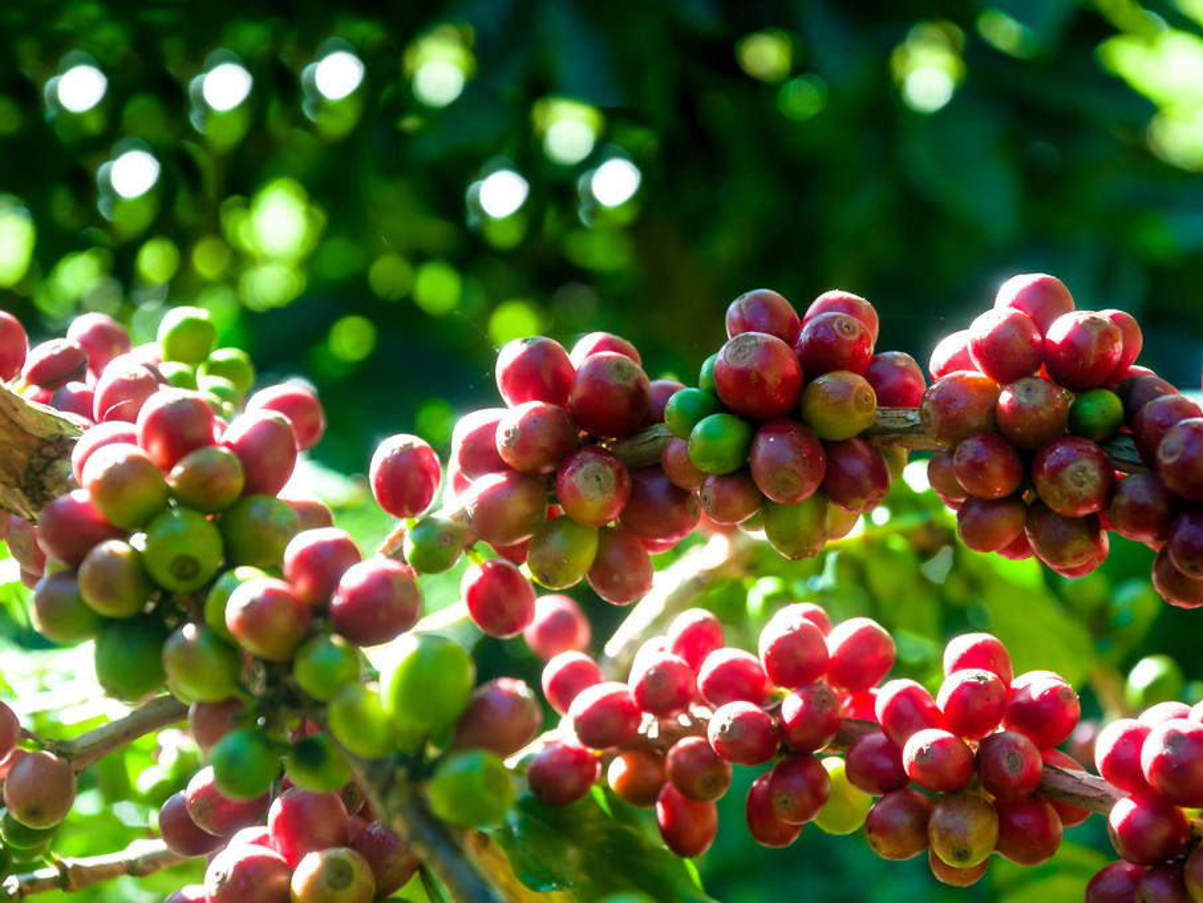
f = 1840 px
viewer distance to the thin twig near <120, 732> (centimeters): 30.6
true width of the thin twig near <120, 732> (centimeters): 0.4
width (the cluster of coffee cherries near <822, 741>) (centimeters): 4.0
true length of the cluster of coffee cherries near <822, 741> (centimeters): 9.2
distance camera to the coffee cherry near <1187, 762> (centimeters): 28.2
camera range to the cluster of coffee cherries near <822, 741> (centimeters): 31.4
